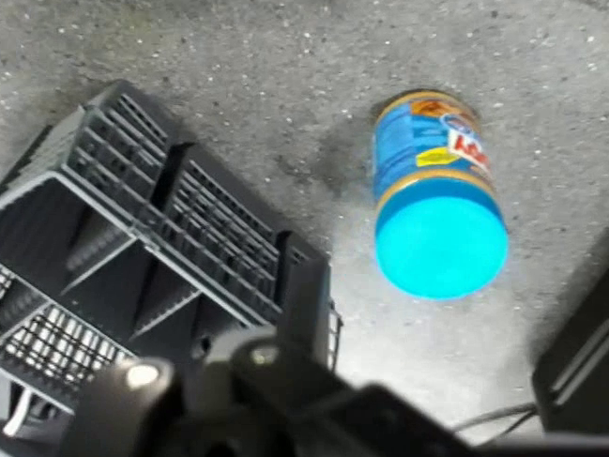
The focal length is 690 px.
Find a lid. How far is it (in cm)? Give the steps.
Location: (440, 228)
Endpoints: (375, 238), (507, 238)
Apparent span = 507 - 375 = 132 px
Actual span ~ 7.0 cm
Distance = focal length * actual span / apparent span = 690 * 7.0 / 132 = 36.6 cm
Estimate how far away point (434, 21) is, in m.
0.426
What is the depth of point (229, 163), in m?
0.482
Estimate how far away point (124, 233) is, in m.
0.384
